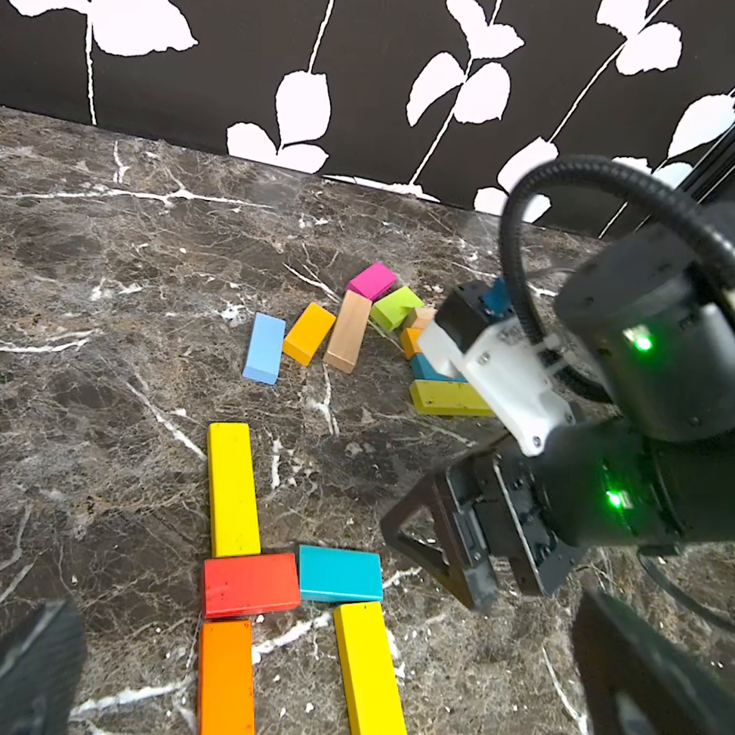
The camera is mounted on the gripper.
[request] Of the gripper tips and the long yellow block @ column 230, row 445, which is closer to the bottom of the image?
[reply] the gripper tips
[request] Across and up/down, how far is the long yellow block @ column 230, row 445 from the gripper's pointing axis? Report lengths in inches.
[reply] 2.6 to the left, 5.9 down
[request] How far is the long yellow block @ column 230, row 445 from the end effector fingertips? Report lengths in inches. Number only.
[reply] 11.3
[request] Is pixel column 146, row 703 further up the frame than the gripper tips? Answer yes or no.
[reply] no
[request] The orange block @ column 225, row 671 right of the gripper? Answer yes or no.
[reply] no
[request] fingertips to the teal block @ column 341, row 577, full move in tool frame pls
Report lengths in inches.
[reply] 0.6 to the right, 8.0 down, 6.7 forward
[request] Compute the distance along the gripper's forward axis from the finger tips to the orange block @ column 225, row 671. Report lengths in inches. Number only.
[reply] 4.4
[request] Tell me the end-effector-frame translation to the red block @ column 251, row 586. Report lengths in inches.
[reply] 1.7 to the left, 7.4 down, 6.0 forward
